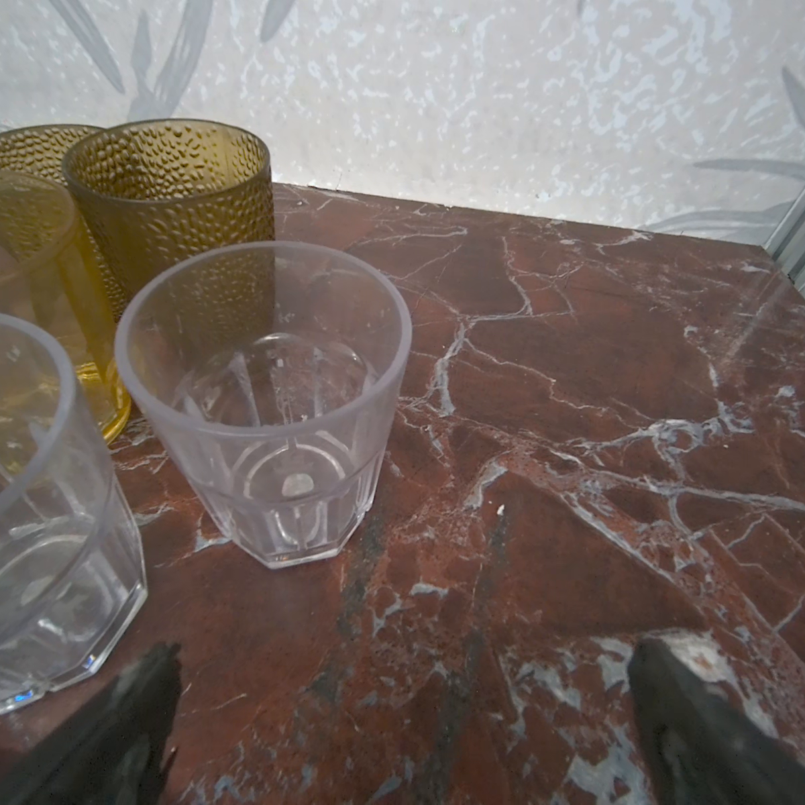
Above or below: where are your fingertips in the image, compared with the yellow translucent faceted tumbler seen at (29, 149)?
below
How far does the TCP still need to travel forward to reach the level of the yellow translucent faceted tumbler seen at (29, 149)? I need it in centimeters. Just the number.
19.8
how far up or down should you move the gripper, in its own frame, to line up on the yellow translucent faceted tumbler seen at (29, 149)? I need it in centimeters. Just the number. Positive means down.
-9.4
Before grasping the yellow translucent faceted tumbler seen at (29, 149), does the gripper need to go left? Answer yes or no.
yes
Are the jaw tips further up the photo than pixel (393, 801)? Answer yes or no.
yes
